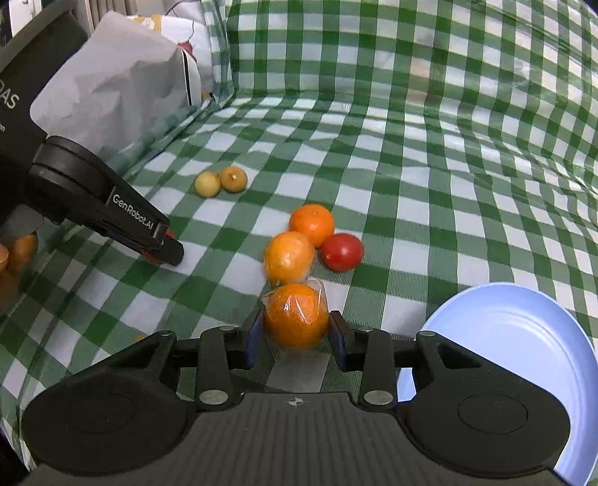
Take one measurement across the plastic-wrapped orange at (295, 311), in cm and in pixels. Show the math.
True span ≈ 3.3 cm
Endpoints: (291, 283), (301, 349)
Apparent span = √((301 - 291)² + (349 - 283)²) = 67 px
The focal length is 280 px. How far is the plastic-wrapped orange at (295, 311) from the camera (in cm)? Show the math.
Depth = focal length · true span / apparent span = 280 · 3.3 / 67 = 13.8 cm
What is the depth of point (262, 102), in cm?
43.7
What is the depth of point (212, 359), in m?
0.074
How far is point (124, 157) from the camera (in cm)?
28.3
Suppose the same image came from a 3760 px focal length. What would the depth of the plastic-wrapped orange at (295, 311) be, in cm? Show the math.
Depth = focal length · true span / apparent span = 3760 · 3.3 / 67 = 185.2 cm
